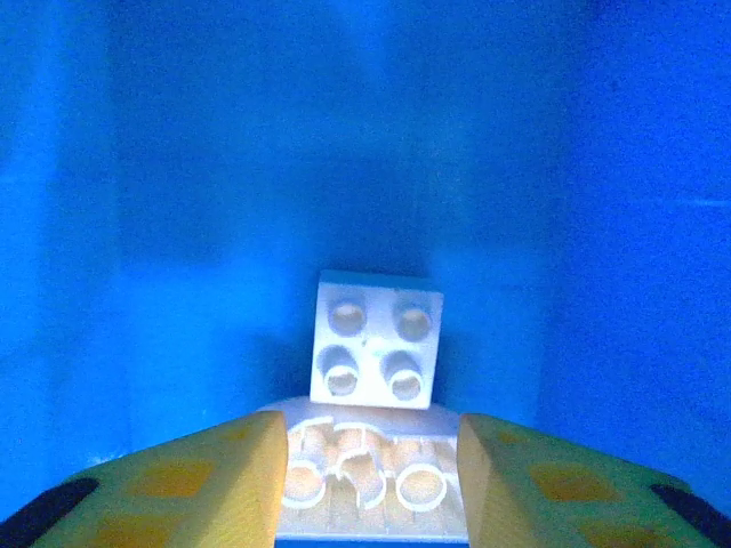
**Would you say the cream square brick at (378, 339) is wider than 50 mm? Yes or no?**
no

**Between the cream oblong brick at (366, 485) and the cream square brick at (378, 339), what's the distance? I need it in millimeters.**
40 mm

